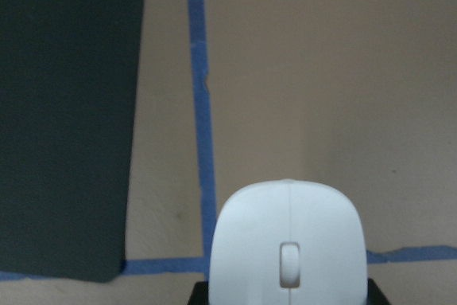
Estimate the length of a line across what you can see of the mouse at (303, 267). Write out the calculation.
Physical size: about 5.6 cm
Edges: (210, 267), (365, 267)
Size in pixels = 365 - 210 = 155 px
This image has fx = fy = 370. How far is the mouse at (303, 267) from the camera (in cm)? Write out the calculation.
Depth = focal length * physical size / size in pixels = 370 * 5.6 / 155 = 13.4 cm
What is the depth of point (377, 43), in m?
0.230
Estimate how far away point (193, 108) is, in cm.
22.6
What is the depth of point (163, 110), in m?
0.225
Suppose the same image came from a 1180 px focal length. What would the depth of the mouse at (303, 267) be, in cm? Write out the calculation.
Depth = focal length * physical size / size in pixels = 1180 * 5.6 / 155 = 42.6 cm
